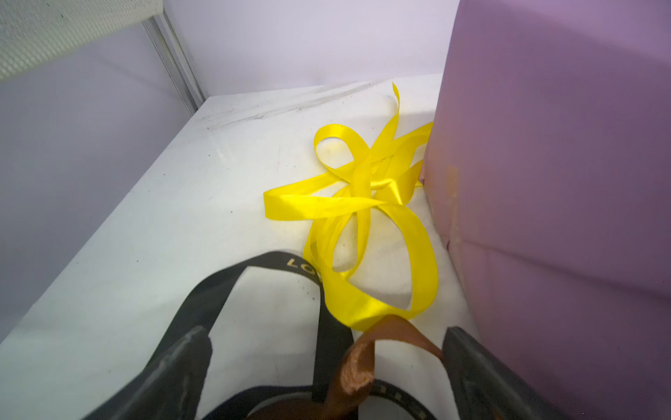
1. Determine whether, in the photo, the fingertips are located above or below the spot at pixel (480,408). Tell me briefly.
The fingertips appear above the spot at pixel (480,408) in the photo.
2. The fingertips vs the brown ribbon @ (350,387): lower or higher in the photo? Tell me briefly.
In the photo, the fingertips appear higher than the brown ribbon @ (350,387).
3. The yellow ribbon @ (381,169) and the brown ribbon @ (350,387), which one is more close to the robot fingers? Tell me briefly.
It's the brown ribbon.
